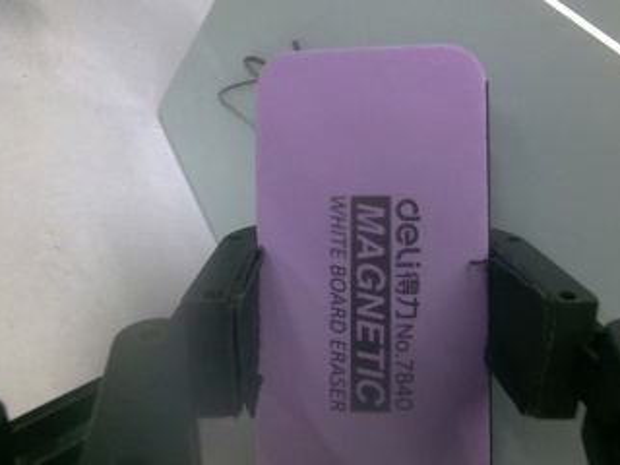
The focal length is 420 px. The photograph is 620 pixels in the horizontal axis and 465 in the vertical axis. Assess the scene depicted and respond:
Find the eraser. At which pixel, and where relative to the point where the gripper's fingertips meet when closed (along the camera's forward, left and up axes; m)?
[371,241], offset (-0.026, 0.002, 0.005)

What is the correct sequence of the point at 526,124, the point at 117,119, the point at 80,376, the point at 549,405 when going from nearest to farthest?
the point at 549,405 → the point at 526,124 → the point at 80,376 → the point at 117,119

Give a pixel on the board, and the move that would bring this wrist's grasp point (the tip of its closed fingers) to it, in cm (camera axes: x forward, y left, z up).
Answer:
(601, 146), offset (-2.2, -5.0, 2.6)

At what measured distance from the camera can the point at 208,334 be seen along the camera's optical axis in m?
0.072

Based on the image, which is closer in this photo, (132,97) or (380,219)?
(380,219)

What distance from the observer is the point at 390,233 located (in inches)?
3.36

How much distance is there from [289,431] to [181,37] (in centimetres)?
25.1

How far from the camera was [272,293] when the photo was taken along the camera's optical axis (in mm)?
91

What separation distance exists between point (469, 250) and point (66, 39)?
0.810 feet

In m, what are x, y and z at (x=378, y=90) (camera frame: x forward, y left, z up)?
(0.085, -0.014, 0.029)

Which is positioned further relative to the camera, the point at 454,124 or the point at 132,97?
the point at 132,97

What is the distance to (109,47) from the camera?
23.9 cm

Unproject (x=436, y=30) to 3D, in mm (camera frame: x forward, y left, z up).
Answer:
(116, -36, 57)

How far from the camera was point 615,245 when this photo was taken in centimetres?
8.8

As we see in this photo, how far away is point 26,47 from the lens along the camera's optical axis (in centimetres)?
22.1

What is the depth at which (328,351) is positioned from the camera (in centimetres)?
8.8

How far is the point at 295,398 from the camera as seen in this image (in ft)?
0.293

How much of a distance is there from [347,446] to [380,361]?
0.019 m

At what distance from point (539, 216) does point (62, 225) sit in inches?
6.57
